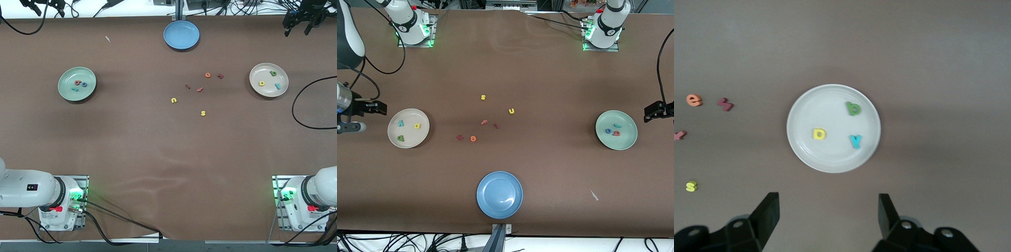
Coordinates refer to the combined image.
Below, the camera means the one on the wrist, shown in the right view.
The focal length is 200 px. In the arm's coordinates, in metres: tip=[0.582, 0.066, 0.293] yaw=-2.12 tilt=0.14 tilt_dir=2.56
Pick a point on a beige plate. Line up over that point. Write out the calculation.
Beige plate: pixel (826, 108)
Going straight down, the gripper lands at: (838, 120)
Offset right in the picture ≈ -0.024 m
Offset up in the picture ≈ 0.026 m
Picture right, in the arm's axes = (cos(yaw), sin(yaw)) = (cos(-2.12), sin(-2.12)) = (-0.522, -0.853)
Picture up, in the arm's axes = (-sin(yaw), cos(yaw)) = (0.853, -0.522)
Move = offset right * picture right + offset up * picture up = -0.024 * (-0.522, -0.853) + 0.026 * (0.853, -0.522) = (0.035, 0.007) m
New position = tip + move = (0.582, 0.066) + (0.035, 0.007) = (0.617, 0.073) m
Length of the move = sqrt(0.035^2 + 0.007^2) = 0.036 m
Lined up before moving (within 0.02 m)? 0.036 >= 0.02, so no
